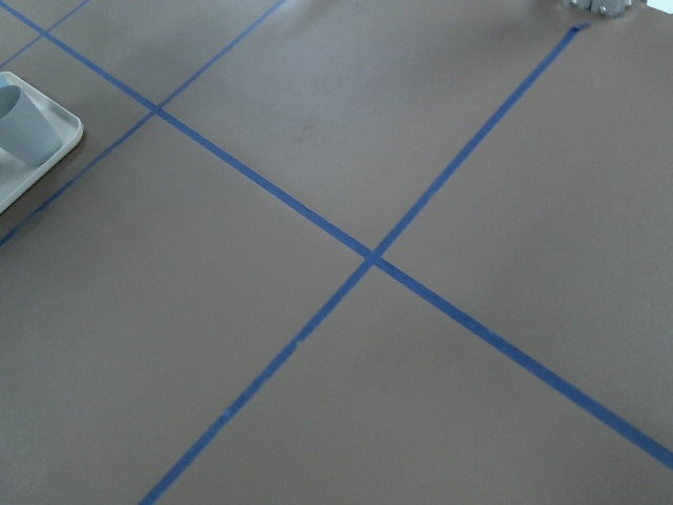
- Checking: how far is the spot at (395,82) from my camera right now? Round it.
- 0.56 meters.
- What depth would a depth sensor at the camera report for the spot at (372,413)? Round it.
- 0.38 meters.
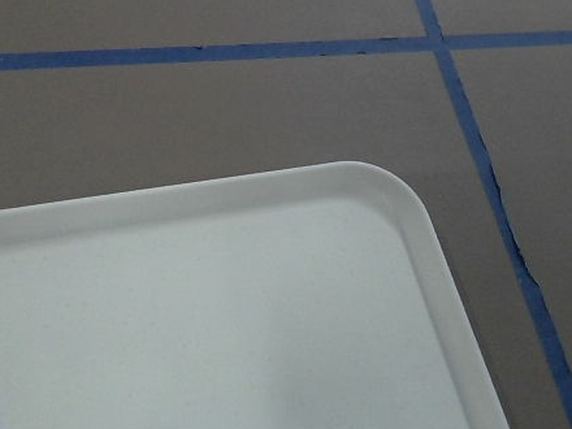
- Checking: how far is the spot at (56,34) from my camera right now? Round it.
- 0.30 meters.
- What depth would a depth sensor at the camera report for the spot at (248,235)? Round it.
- 0.27 meters.
